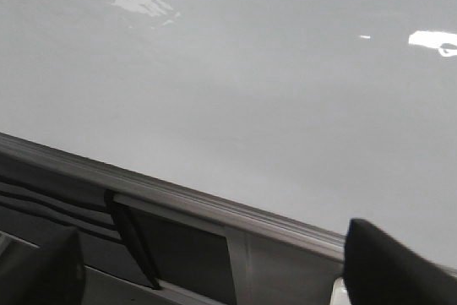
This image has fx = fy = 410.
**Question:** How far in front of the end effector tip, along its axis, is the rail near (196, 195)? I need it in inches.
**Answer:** ~7 in

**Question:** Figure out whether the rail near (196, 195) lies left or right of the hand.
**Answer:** left

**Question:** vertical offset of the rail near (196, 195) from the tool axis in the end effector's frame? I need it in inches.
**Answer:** down: 3 in

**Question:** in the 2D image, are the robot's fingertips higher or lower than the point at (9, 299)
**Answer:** higher

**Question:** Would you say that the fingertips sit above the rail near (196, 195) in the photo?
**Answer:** no

